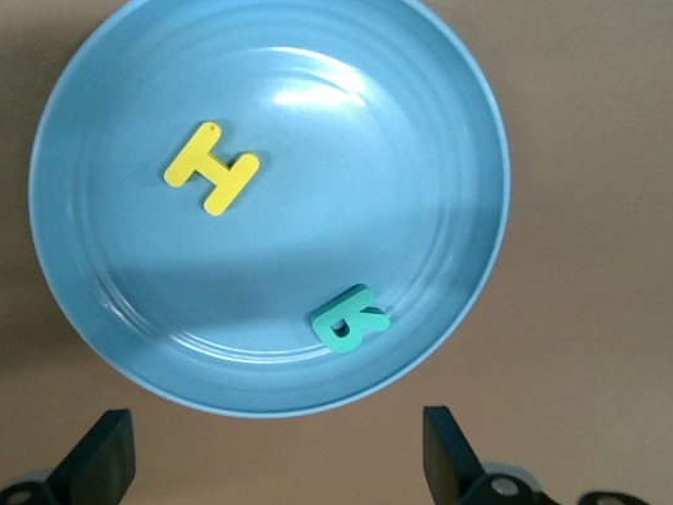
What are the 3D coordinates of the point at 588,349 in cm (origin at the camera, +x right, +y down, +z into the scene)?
(14.8, 5.7, 29.8)

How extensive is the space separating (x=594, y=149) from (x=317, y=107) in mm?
143

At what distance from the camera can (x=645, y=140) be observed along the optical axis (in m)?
0.253

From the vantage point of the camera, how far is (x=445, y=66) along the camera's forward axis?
198 millimetres

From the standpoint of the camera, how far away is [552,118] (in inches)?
9.35

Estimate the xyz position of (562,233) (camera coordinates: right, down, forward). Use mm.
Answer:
(119, -10, 263)

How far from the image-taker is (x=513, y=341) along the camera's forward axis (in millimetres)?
283

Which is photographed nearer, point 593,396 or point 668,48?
point 668,48

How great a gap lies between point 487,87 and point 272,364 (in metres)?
0.160

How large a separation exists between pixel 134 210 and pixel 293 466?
17.2cm

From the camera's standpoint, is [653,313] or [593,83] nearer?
[593,83]

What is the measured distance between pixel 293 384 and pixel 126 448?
11.0cm

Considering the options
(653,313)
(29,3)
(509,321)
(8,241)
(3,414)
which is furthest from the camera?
(653,313)

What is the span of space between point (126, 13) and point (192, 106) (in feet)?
0.143

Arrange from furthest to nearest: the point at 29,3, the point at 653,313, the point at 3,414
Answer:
the point at 653,313
the point at 3,414
the point at 29,3

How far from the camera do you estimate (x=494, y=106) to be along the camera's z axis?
0.200 meters

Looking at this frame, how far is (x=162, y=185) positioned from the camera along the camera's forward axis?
0.205 m

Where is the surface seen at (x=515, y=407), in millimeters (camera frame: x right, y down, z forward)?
(107, 93, 303)

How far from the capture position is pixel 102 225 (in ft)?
0.661

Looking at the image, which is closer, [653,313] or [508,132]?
[508,132]

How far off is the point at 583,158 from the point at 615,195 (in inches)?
1.21

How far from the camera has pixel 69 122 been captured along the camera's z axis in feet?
0.570

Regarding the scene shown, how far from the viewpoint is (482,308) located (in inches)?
10.65
